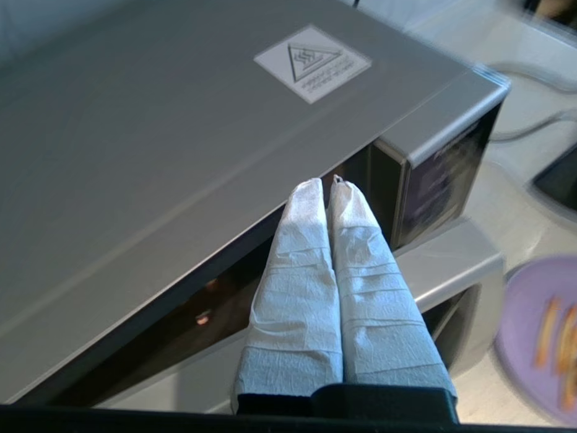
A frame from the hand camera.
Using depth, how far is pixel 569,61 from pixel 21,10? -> 32.3 in
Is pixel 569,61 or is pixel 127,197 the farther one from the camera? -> pixel 569,61
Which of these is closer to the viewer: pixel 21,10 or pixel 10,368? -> pixel 10,368
